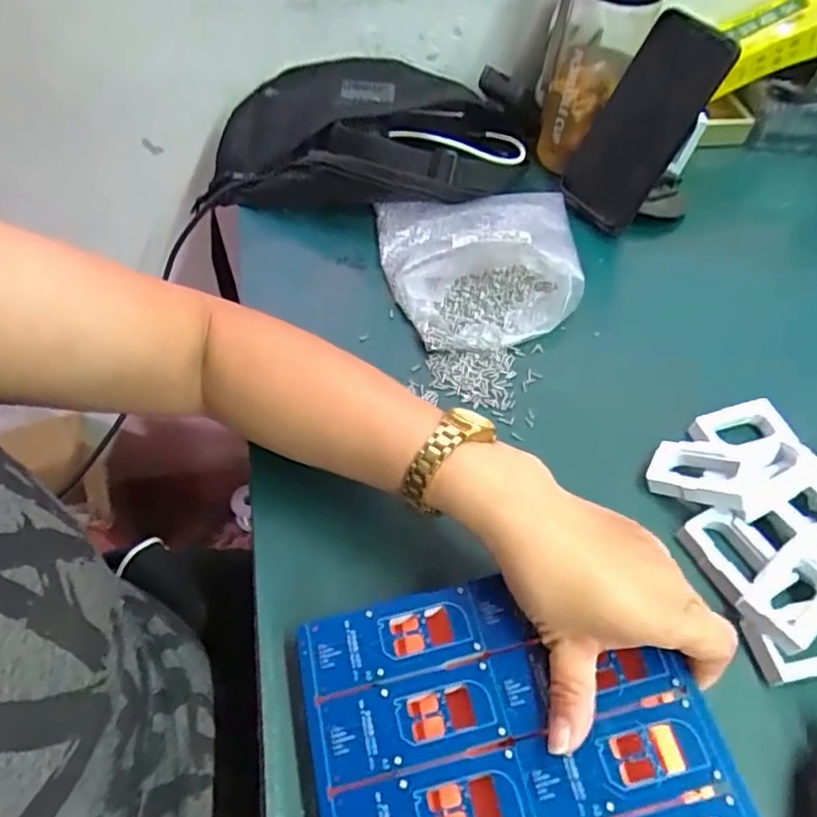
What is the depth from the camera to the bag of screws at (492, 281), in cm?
51.0
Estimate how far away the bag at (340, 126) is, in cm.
58.1
